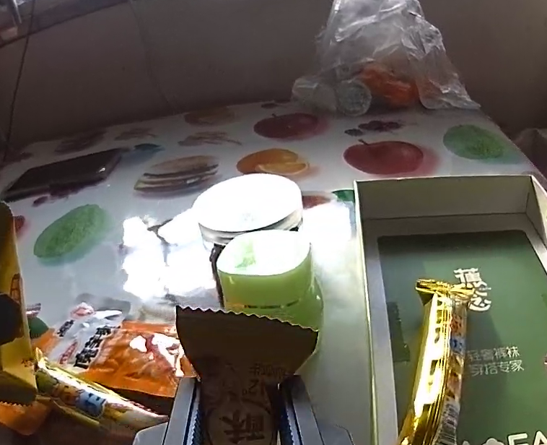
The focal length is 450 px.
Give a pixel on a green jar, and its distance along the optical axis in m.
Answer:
(270, 282), 0.213 m

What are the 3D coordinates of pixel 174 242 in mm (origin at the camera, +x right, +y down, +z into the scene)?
(-83, 16, 368)

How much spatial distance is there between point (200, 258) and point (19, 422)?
183 mm

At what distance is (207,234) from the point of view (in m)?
0.271

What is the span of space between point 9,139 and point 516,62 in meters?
0.888

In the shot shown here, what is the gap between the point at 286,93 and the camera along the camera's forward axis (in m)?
0.678

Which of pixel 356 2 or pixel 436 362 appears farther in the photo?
pixel 356 2

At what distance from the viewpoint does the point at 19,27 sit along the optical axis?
64.8 centimetres

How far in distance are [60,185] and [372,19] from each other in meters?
0.429

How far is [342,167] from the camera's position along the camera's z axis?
43.7 cm

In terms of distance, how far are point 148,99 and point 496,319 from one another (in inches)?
24.60

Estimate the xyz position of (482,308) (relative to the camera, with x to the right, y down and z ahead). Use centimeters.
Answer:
(13.1, 5.0, 25.1)

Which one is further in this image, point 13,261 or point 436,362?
point 436,362

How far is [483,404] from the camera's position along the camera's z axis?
0.644 feet

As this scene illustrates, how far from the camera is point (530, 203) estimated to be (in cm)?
31.2

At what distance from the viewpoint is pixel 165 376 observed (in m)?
0.215

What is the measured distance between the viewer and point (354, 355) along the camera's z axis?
243mm

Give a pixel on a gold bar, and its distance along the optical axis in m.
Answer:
(436, 383), 0.188 m

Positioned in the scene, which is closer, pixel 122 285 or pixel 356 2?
pixel 122 285

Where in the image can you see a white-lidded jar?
(249, 209)

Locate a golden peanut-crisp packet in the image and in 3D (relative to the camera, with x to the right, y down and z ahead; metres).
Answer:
[245, 419], at (-0.007, 0.050, 0.105)
